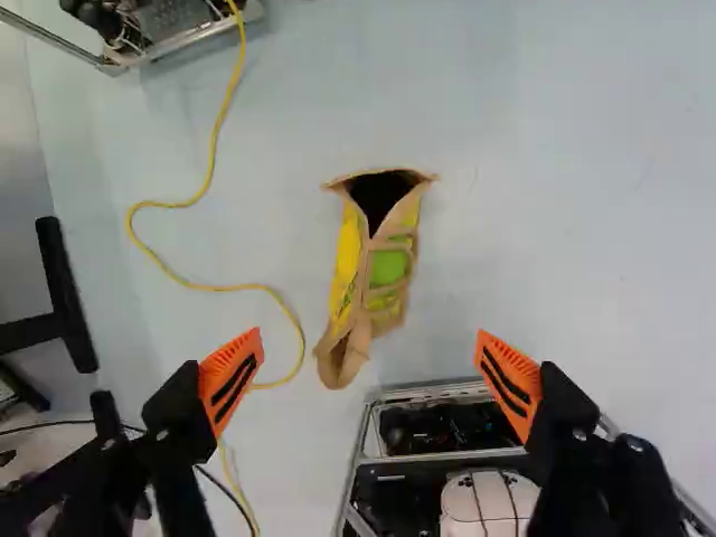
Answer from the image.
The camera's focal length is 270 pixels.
Who's farther from the camera here, the spot at pixel (615,212) or the spot at pixel (253,497)?
Answer: The spot at pixel (253,497)
Who's farther from the camera here, the spot at pixel (586,101) or the spot at pixel (229,517)?
Answer: The spot at pixel (229,517)
Looking at this photo, what's the depth of the spot at pixel (646,286)?
Answer: Approx. 71.6 centimeters
From this vantage point, how far off is the spot at pixel (580,104)?
Answer: Approx. 65.0 centimeters
Looking at this photo, what's the depth of the spot at pixel (243,237)?
Answer: Approx. 84.0 centimeters
how far apart the spot at pixel (580,104) and the spot at pixel (646,286)
Answer: Approx. 51.1 centimeters
